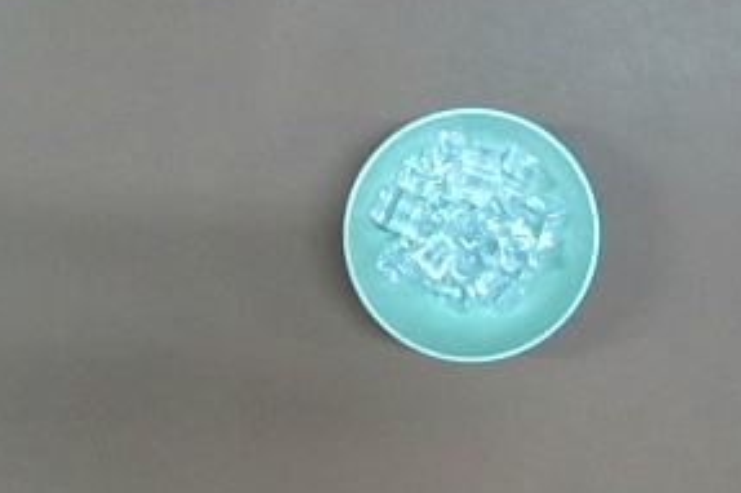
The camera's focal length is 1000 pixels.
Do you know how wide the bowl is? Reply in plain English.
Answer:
The true width of the bowl is 13.6 cm.
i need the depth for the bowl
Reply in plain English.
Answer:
Looking through the camera, the bowl is about 55.4 cm away.
